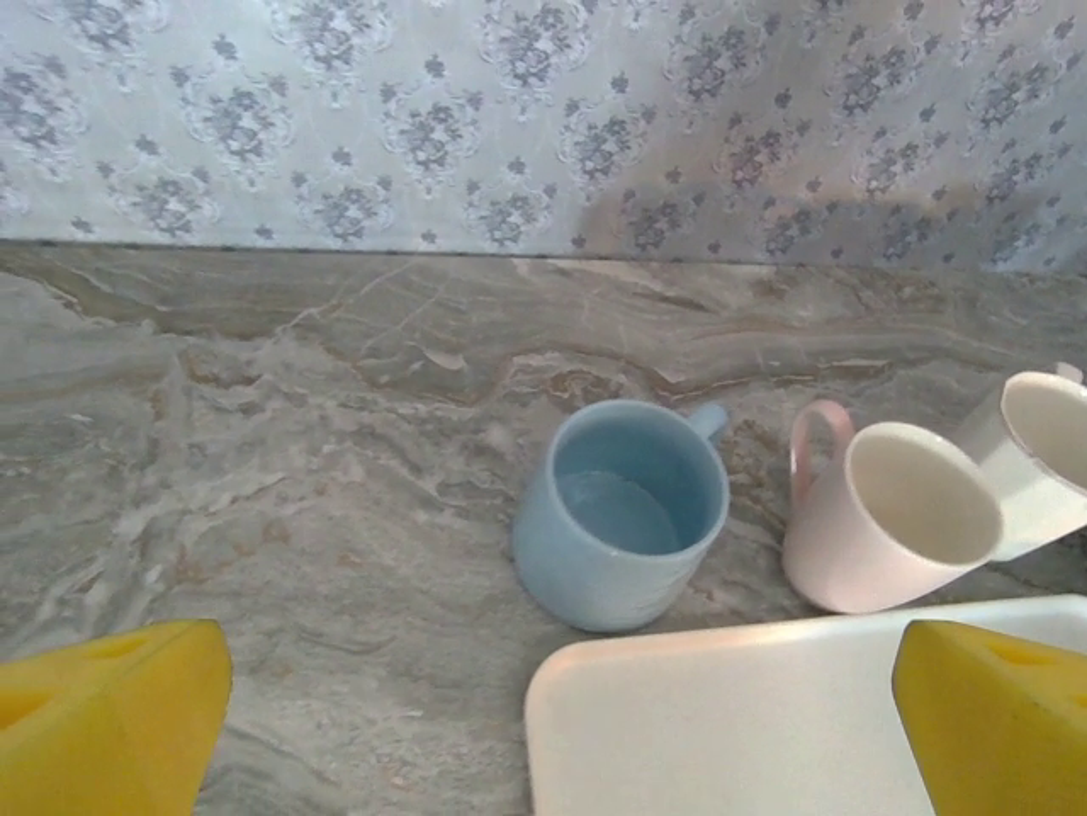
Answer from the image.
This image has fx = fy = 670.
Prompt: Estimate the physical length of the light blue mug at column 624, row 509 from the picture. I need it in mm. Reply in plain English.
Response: The length of the light blue mug at column 624, row 509 is about 124 millimetres.

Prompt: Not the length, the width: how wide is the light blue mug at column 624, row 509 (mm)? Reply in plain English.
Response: The estimated width of the light blue mug at column 624, row 509 is 85 millimetres.

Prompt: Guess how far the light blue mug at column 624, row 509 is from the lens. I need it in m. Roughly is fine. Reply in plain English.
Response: The range from the camera to the light blue mug at column 624, row 509 is 0.40 metres.

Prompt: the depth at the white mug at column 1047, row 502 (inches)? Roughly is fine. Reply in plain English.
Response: The range from the camera to the white mug at column 1047, row 502 is 13 inches.

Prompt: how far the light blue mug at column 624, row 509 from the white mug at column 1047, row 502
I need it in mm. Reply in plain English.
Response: The estimated distance from the white mug at column 1047, row 502 to the light blue mug at column 624, row 509 is 222 millimetres.

